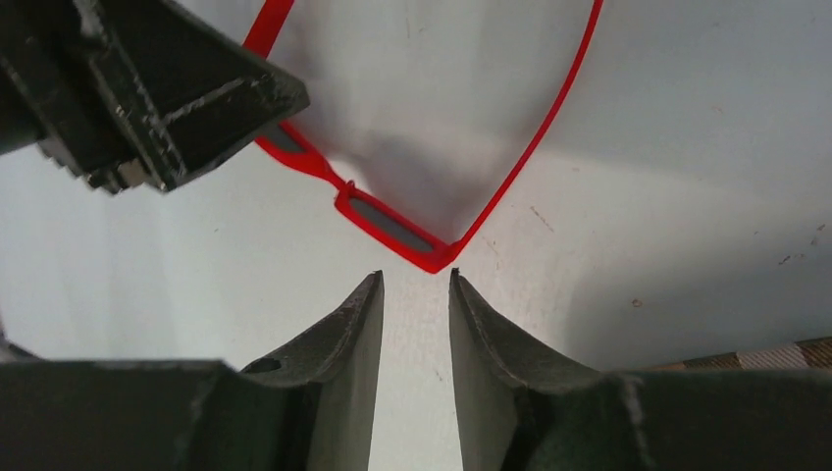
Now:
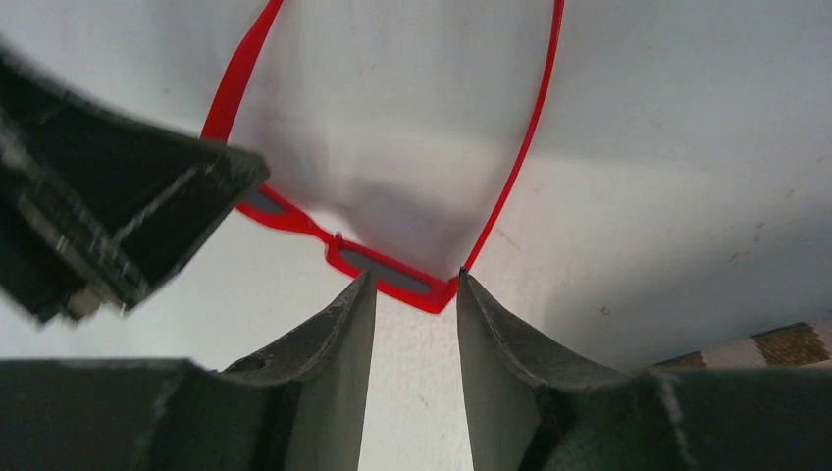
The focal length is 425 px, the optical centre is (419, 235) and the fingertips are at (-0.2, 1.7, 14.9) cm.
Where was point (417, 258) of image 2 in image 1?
[423, 217]
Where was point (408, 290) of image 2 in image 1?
[411, 247]
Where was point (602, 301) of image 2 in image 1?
[635, 292]
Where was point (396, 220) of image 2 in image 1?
[411, 178]
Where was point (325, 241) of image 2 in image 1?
[337, 187]
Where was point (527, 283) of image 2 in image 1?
[557, 266]
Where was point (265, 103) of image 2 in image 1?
[297, 47]
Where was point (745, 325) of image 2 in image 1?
[790, 331]
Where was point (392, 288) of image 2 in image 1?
[396, 244]
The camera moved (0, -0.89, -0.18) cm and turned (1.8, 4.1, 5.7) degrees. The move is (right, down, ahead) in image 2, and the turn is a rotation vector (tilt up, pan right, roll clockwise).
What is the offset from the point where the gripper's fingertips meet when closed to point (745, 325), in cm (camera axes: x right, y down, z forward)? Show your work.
Same point in image 1: (790, 331)
Lens distortion: small
With the camera's turn undone = (790, 331) rotated by (-1.8, -4.1, -5.7) degrees = (749, 305)
Shift in y = 305 - 325 = -20 px
Pixels from centre = 305 - 235 = 70 px
Depth = (focal length * move down - pixels from centre * move ahead) / shift = (425 * (-0.89) - 70 * (-0.18)) / (-20) = (-378.25 - (-12.6)) / (-20) = -365.65 / (-20) = 18.3 cm
Right of the camera ≈ 14.3 cm
Down from the camera ≈ 3.9 cm
From the fingertips = (right, down, depth) - fingertips = (14.3, 3.9, 18.3) - (-0.2, 1.7, 14.9) = (14.5, 2.2, 3.4) cm
Between the fingers? no
